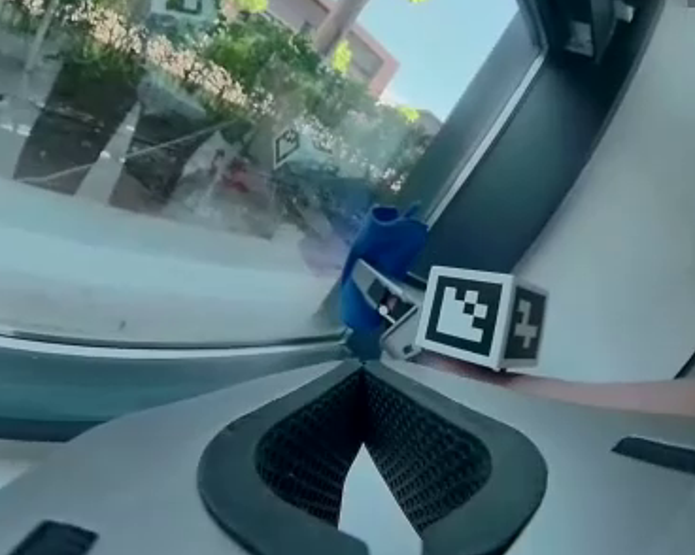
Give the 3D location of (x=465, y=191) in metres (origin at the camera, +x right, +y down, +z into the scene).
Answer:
(0.176, -0.123, 0.390)

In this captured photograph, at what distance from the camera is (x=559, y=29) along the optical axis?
0.763 feet

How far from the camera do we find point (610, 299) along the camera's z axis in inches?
11.09

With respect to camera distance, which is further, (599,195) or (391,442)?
(599,195)

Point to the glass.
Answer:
(68, 27)

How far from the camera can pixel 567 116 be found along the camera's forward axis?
28.4 centimetres

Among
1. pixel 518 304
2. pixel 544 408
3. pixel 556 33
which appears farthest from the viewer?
pixel 556 33

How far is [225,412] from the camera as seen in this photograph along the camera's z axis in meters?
0.075

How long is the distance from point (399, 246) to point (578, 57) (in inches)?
14.63

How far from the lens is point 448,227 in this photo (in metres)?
0.411

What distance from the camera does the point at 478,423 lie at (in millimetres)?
69

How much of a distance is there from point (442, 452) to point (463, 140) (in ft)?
1.376

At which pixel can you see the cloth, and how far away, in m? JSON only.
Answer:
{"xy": [382, 259], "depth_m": 0.310}

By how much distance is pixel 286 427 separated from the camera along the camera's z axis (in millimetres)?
74

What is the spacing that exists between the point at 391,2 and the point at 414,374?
1.140 feet

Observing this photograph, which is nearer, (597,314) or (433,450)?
(433,450)

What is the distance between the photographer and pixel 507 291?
0.177 m

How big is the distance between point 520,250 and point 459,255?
0.284ft

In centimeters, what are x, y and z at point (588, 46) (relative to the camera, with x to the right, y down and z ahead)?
(32.1, -28.7, 22.5)
